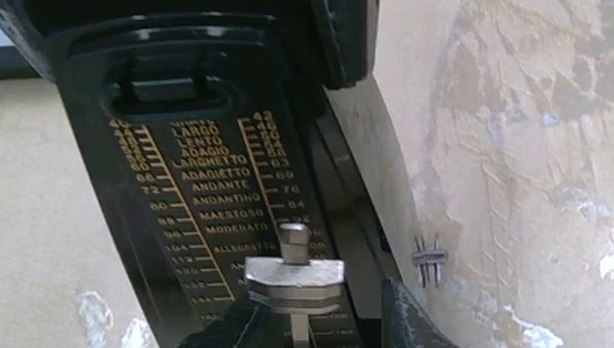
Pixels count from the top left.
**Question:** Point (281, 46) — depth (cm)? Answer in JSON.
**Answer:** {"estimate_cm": 9.7}

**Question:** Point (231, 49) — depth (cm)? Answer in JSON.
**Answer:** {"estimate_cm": 9.6}

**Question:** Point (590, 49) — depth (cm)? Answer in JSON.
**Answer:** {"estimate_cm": 32.1}

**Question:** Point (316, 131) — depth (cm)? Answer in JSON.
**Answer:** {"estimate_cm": 11.1}

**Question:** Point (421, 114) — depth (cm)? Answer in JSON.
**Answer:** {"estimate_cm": 31.6}

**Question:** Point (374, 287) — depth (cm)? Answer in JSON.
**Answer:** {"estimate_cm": 15.1}

